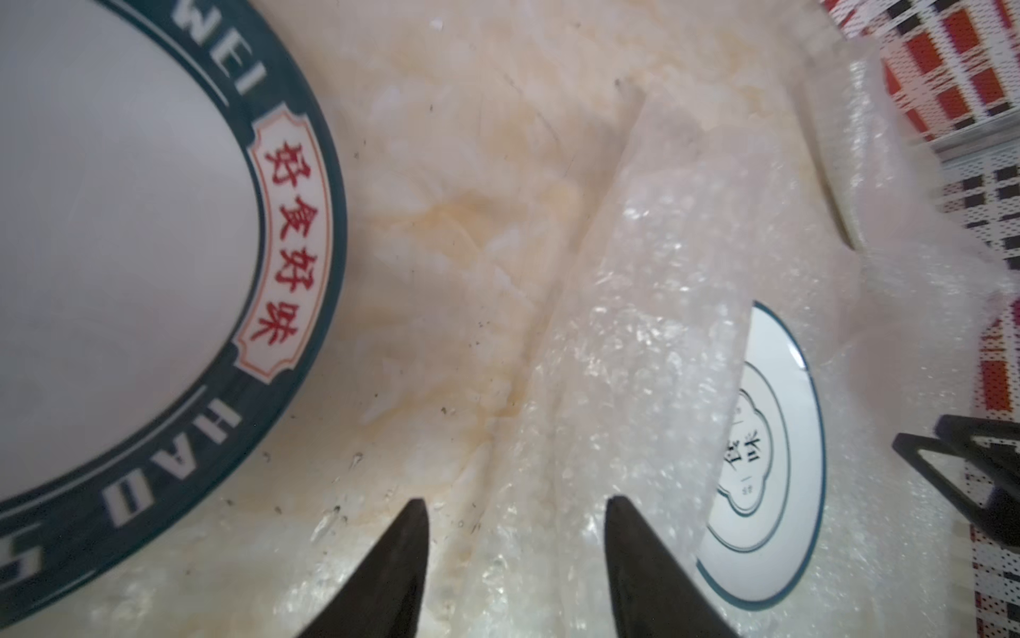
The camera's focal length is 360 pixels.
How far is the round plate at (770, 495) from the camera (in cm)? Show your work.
True size ≈ 18.8 cm
Edges: (743, 607), (801, 351)
Apparent size = √((801 - 743)² + (607 - 351)²) = 262 px
Distance from the camera = focal length · true size / apparent size = 360 · 18.8 / 262 = 25.8 cm
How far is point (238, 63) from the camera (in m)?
0.135
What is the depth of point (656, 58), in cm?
27.1
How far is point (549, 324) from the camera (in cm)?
19.4
